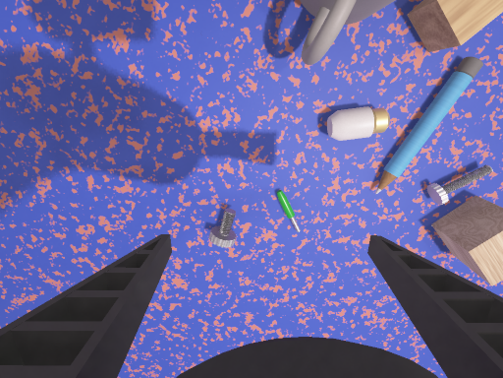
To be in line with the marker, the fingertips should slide 13.0 cm to the right.
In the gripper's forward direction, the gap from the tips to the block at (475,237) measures 7.3 cm.
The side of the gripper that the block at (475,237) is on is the right.
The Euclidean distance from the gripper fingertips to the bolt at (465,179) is 19.8 cm.
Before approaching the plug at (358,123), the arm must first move 7.0 cm to the right and 4.9 cm up.
